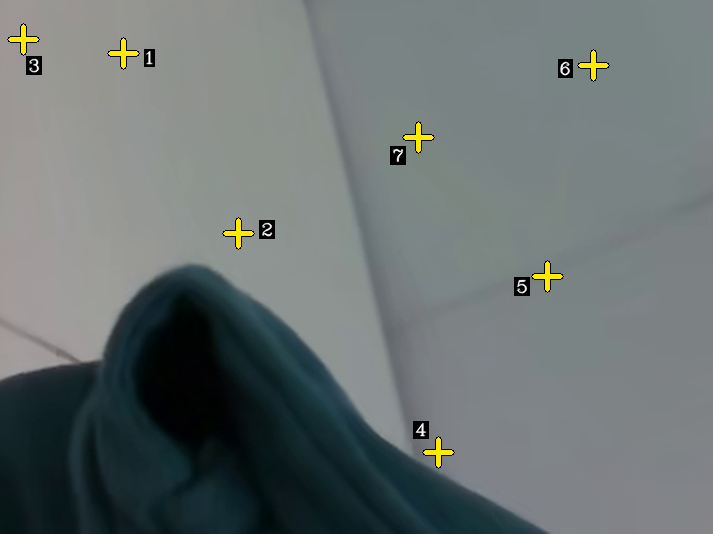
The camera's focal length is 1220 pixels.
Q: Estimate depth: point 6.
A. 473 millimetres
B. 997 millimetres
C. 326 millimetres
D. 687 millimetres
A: B.
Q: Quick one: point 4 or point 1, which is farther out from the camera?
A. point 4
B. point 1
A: A.
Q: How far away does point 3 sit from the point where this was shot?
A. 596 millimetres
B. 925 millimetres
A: A.
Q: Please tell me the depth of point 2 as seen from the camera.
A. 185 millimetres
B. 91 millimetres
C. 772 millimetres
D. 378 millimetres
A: C.
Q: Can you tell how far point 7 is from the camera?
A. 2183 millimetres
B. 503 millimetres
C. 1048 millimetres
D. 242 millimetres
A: C.
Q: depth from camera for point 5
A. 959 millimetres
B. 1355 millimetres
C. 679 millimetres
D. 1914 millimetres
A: A.
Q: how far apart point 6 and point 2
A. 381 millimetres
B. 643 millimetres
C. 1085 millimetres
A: A.
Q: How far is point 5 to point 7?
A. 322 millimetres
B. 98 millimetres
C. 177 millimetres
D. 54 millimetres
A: C.
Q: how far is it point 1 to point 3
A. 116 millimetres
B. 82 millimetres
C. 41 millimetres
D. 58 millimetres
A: A.
